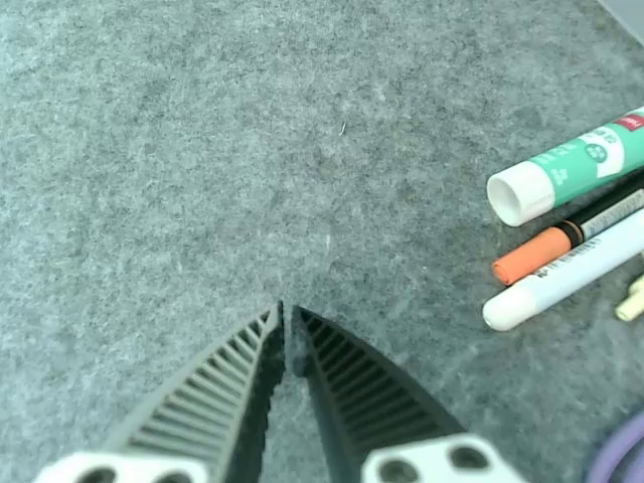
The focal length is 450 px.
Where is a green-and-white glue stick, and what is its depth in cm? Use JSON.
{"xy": [566, 167], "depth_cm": 15.3}
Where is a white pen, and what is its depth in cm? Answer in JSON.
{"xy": [569, 283], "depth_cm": 14.8}
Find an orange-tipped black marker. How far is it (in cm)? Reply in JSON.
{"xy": [564, 240], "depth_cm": 15.4}
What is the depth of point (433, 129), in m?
0.176
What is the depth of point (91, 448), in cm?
14.2
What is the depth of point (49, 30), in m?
0.188
